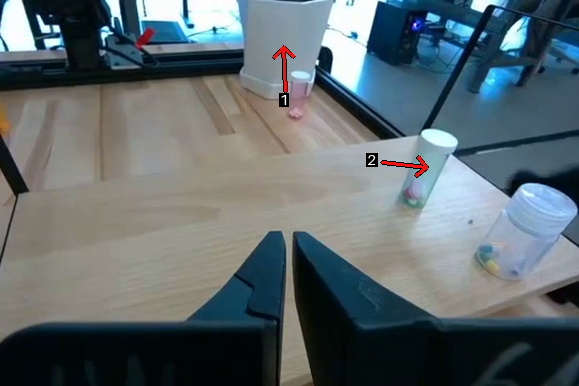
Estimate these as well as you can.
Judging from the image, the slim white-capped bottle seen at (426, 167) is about 0.064 metres long.
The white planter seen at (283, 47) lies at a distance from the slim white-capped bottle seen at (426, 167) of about 0.310 metres.
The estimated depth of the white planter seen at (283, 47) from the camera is 0.497 metres.
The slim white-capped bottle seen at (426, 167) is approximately 0.024 metres in width.
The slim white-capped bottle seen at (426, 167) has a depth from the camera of 0.271 metres.
